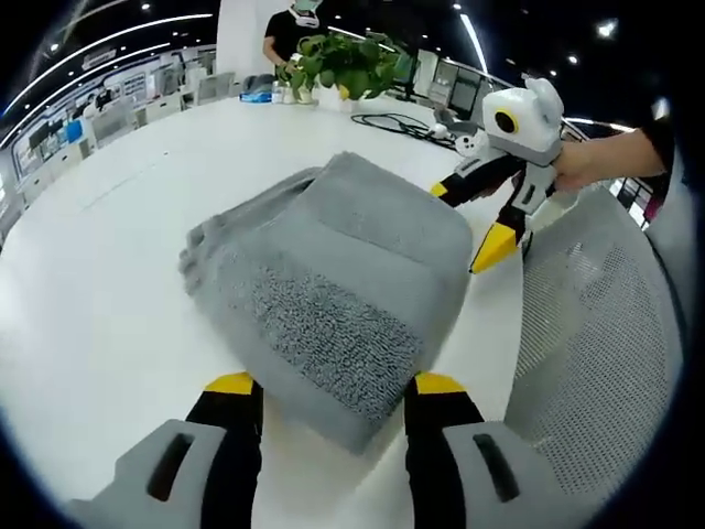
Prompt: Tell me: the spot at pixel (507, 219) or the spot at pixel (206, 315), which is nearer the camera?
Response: the spot at pixel (206, 315)

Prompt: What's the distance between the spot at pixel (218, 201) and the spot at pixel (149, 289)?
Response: 12.4 cm

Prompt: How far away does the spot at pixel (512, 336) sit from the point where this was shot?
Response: 15.8 cm

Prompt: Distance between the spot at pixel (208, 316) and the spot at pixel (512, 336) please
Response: 23.9 cm

